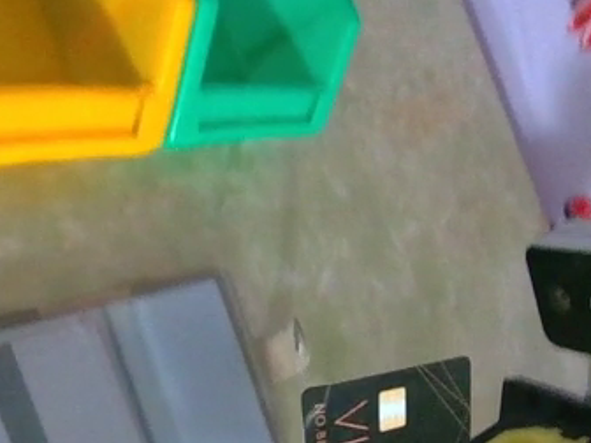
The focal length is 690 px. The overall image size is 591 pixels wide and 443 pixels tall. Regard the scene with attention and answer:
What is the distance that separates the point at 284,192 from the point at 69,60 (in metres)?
0.139

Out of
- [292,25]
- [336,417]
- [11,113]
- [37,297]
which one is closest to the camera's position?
[336,417]

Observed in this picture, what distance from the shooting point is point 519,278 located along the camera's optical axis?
0.600m

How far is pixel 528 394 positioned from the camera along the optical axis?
0.250 metres

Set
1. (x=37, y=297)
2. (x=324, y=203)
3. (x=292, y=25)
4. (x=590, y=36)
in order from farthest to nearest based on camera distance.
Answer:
(x=590, y=36), (x=324, y=203), (x=292, y=25), (x=37, y=297)

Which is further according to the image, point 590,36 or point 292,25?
point 590,36

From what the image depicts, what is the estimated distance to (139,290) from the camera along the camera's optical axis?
12.12 inches

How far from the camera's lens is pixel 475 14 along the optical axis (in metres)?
0.776

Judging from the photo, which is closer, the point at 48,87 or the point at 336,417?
the point at 336,417

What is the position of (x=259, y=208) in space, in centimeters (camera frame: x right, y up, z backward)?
(-2.0, 0.7, -38.5)

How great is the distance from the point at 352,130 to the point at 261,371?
0.208 m

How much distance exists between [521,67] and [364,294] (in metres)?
0.434

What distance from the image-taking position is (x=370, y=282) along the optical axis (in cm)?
43.5

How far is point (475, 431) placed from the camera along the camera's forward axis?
1.523 feet

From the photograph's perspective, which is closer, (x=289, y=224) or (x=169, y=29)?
(x=169, y=29)

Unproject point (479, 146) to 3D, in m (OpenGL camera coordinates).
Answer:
(0.168, 0.068, -0.633)

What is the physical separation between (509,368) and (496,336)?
2.7 cm

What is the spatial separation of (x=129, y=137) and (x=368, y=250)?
0.656ft

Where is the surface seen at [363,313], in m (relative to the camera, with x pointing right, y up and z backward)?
(0.041, -0.057, -0.418)

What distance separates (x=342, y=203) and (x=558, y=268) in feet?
0.745

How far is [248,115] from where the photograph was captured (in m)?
0.347

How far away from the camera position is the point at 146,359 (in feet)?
0.936

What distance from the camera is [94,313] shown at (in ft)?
0.914
